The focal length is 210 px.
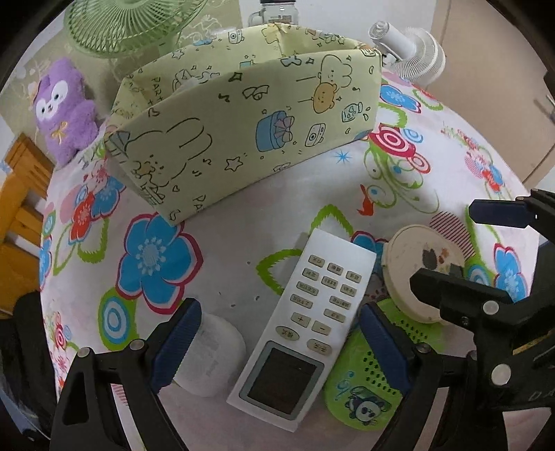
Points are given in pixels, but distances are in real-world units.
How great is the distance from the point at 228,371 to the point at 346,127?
0.649ft

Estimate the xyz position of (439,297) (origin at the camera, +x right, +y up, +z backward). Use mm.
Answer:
(72, -25, -74)

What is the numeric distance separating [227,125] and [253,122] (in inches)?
0.67

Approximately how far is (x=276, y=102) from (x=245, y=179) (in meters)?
0.065

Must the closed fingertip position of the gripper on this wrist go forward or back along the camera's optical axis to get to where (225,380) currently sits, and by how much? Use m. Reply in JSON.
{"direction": "back", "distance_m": 0.028}

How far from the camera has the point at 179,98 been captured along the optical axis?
0.078 metres

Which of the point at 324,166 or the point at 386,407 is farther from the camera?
the point at 324,166

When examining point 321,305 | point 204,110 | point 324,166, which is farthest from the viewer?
point 324,166

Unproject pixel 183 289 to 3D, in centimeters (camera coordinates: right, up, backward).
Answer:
(-7.0, -3.4, -14.0)

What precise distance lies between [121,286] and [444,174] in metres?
0.332

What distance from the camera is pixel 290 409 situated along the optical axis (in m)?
0.091

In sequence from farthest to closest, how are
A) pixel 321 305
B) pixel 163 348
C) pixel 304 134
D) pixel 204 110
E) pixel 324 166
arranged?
pixel 324 166, pixel 304 134, pixel 321 305, pixel 204 110, pixel 163 348

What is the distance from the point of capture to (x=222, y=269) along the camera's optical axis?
0.145 meters

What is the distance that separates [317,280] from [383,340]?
0.168 feet

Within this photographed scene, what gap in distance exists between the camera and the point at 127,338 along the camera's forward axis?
0.126 m

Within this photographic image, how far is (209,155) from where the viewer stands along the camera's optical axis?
0.389 ft

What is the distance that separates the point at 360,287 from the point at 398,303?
31mm

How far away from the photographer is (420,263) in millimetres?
124

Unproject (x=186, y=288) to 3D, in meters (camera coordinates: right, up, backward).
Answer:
(-0.067, -0.033, -0.140)

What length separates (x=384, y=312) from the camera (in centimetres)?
12.0

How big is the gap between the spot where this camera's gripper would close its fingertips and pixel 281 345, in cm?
3.2

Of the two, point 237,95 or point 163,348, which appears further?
point 237,95

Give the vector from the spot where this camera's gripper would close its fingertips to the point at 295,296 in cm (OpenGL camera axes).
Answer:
(0.9, 0.5, 1.4)

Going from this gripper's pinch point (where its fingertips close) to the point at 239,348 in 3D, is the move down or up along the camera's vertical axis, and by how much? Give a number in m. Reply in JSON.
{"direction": "down", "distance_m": 0.029}

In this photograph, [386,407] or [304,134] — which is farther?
[304,134]

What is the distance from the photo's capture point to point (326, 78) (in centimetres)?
10.4

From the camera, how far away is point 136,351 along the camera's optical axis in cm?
6.3
